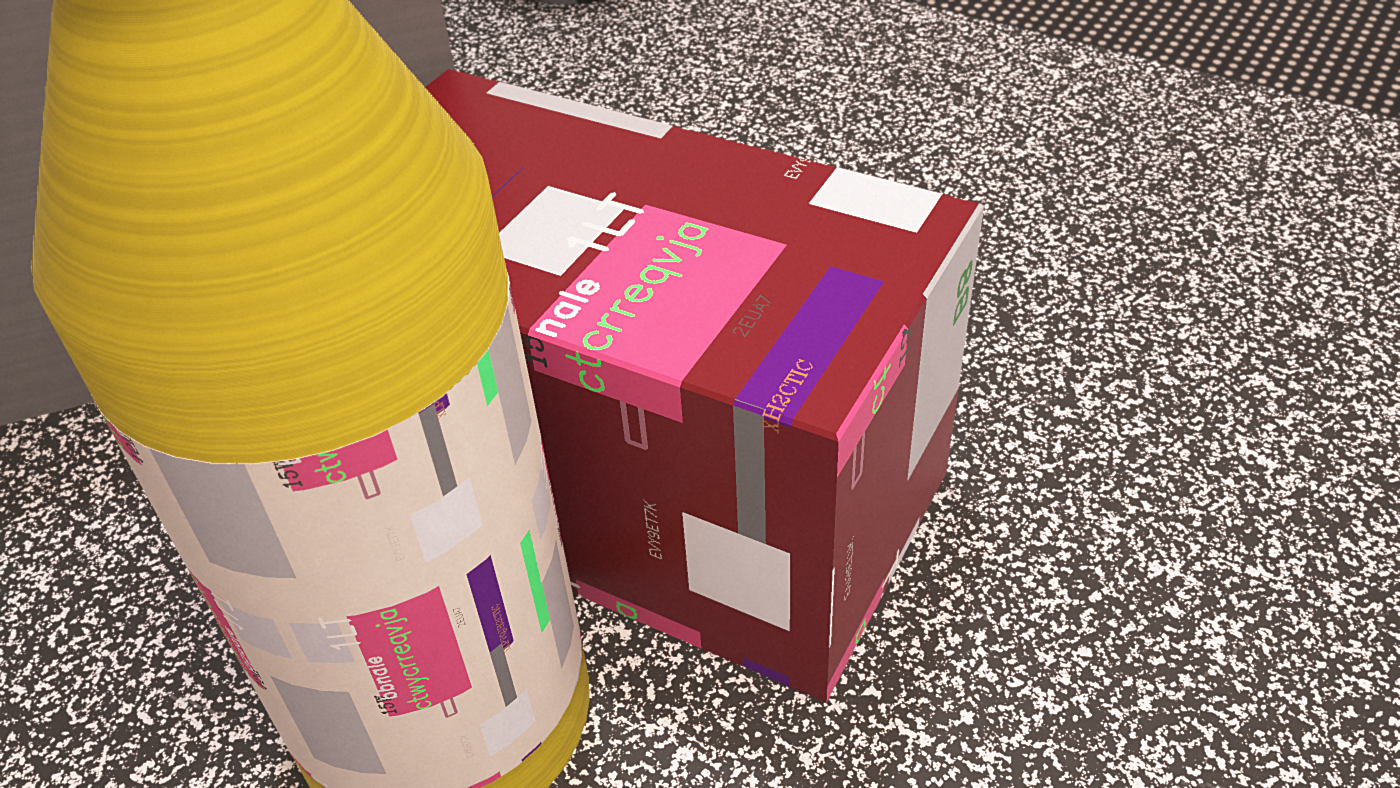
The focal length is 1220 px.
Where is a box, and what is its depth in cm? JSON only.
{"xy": [726, 368], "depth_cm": 20.4}
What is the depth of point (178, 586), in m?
0.276
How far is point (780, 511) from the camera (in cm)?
21.2
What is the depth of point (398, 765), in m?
0.209
